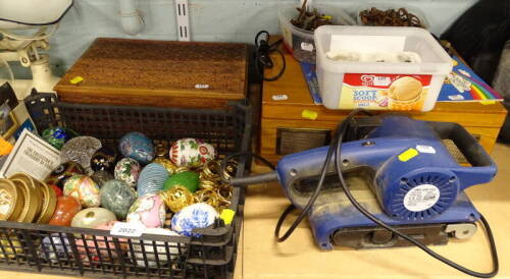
(1) From the blue belt sander @ (389, 183), how far is the wooden box lid @ (155, 72)? Measure in millimetres.
Solution: Roughly 499 mm.
(2) From point (203, 164), how far is point (0, 12)? Measure in millimetres.
Solution: Roughly 418 mm.
(3) From point (378, 150), how far is point (143, 177)? Measure in millimetres.
Solution: Roughly 392 mm.
(4) Which is closer to the camera if you compare the wooden box lid @ (155, 72) and point (378, 150)?
Solution: Looks like point (378, 150).
(5) is the blue belt sander nearer to camera compared to point (203, 164)
Return a boolean.
Solution: True
(6) What's the distance from my viewpoint to point (0, 12)? Measure in millimetres.
Solution: Depth: 1050 mm.
